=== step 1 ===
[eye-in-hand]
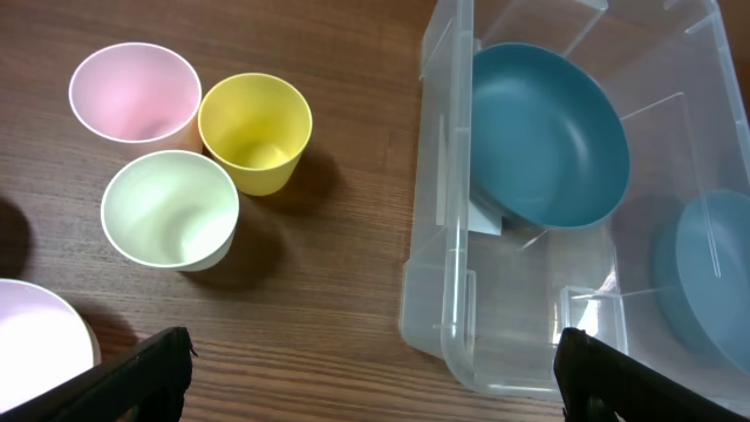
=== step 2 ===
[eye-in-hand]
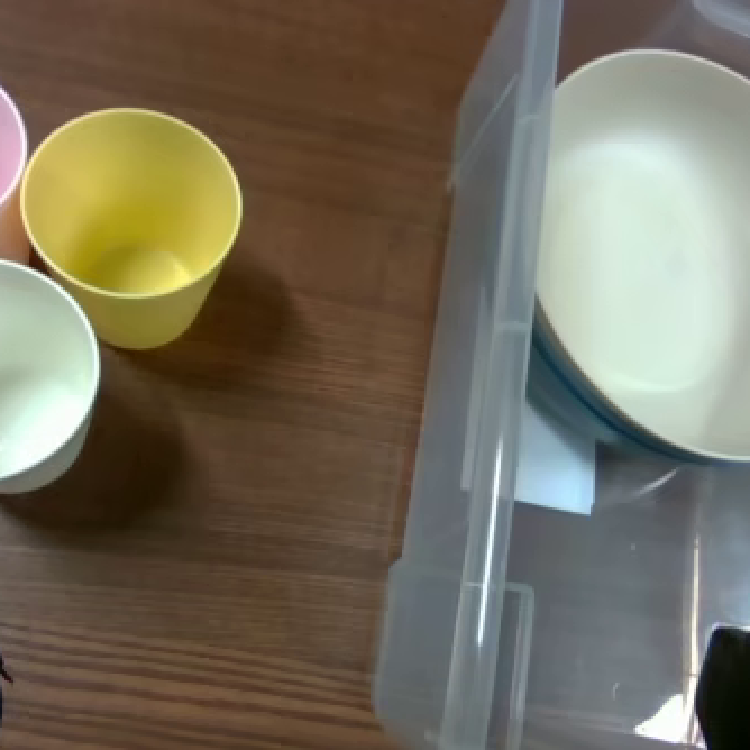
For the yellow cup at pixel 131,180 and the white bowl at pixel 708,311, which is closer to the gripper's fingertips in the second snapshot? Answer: yellow cup
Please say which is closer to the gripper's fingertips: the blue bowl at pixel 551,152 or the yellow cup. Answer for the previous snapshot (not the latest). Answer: yellow cup
